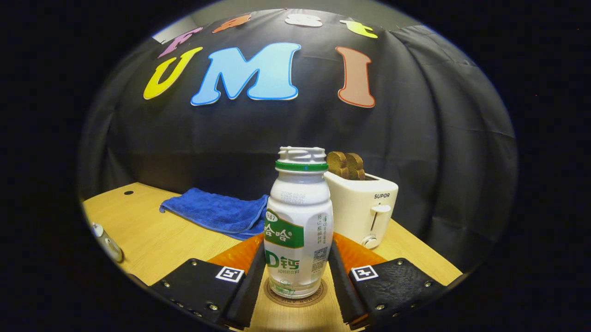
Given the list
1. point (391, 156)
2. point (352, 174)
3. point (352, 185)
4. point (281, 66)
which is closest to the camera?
point (352, 185)

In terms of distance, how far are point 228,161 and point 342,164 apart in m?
0.316

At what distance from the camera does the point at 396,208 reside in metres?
0.452

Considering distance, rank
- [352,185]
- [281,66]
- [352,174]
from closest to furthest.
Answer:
[352,185], [352,174], [281,66]

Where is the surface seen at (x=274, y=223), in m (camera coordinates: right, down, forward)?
(-0.016, 0.045, 0.100)

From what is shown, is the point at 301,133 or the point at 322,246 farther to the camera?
the point at 301,133

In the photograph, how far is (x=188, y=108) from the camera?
0.349 m

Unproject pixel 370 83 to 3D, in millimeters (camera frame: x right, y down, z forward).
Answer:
(264, -352, 397)

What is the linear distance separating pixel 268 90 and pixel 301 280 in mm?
468

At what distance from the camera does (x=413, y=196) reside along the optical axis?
16.47 inches

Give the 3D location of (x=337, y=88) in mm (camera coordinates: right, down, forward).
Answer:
(129, -292, 391)

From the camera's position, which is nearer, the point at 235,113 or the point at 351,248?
the point at 351,248

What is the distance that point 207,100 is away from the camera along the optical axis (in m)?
0.349

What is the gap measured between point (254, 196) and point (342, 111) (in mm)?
402

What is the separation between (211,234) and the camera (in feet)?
0.897

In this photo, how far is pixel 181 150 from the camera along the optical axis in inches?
15.07

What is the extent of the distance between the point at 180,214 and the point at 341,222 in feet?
1.301

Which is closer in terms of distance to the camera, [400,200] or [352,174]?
[352,174]

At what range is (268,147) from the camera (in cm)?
40.3

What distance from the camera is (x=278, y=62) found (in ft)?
1.144

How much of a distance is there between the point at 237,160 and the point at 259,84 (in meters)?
0.266

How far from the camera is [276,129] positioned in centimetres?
39.3

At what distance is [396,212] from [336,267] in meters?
0.523
